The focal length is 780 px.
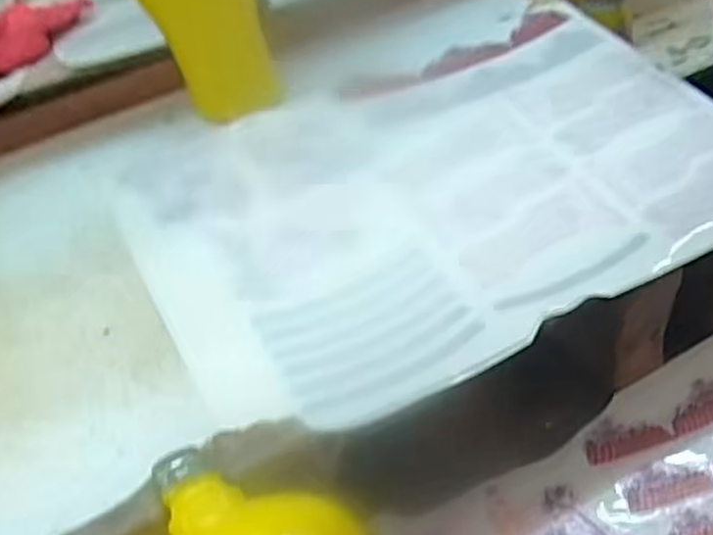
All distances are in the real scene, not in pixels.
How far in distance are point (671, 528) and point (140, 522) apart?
1.027 ft

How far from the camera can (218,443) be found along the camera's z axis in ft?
1.306

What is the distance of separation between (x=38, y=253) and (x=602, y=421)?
39.4cm

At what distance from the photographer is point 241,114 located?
68.5cm

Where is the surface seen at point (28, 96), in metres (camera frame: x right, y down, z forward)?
(-0.239, -0.122, 0.732)

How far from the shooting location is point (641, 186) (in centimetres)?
51.2

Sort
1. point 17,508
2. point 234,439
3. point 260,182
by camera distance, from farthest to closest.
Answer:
point 260,182
point 17,508
point 234,439

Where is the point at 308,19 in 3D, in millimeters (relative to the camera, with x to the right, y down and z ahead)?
(-31, -206, 759)

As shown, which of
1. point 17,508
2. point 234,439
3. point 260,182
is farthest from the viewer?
point 260,182

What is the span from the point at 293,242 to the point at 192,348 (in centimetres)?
10.0

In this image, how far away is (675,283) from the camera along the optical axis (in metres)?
0.493

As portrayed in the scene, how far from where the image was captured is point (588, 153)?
1.789 feet

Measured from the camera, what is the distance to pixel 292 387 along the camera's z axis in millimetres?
459

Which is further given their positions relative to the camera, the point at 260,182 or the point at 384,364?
the point at 260,182

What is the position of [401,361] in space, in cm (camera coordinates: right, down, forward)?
(2.6, 5.4, 45.5)

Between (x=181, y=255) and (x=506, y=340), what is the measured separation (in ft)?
0.752

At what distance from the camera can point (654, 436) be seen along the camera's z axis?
522mm

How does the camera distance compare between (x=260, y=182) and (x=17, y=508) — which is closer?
(x=17, y=508)

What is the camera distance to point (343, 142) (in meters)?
0.621

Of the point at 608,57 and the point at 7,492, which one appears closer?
the point at 7,492

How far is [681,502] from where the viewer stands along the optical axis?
47.7 cm

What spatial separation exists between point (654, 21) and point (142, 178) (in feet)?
1.851

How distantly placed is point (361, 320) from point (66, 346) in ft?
0.574
